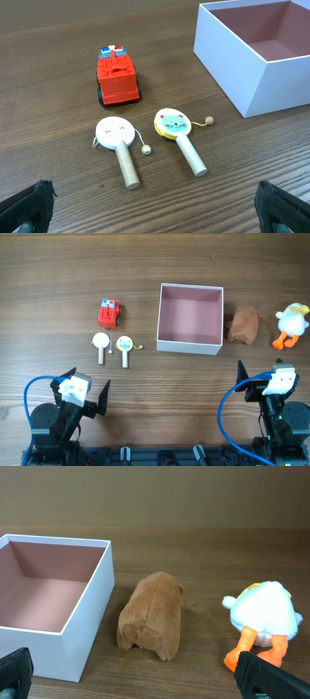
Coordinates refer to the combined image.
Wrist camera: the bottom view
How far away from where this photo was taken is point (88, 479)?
535 millimetres

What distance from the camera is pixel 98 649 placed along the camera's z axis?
28.4cm

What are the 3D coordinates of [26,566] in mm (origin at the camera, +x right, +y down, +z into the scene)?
(-245, -32, 380)

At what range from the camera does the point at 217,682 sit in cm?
26.1

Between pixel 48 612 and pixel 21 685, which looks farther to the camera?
pixel 48 612

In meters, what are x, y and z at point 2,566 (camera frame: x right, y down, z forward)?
(-0.261, -0.027, 0.336)

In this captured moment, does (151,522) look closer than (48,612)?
No

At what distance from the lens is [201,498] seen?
1.896 feet

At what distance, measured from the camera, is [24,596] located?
0.357 m

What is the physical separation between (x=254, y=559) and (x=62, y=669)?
1.473 feet

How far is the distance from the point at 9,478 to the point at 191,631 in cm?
60.2

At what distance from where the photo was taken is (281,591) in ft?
0.876

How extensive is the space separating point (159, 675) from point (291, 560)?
41.9cm

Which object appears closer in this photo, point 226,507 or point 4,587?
point 4,587

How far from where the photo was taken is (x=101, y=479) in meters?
0.538

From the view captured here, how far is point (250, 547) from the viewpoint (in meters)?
0.537

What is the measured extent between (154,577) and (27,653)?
0.218 meters
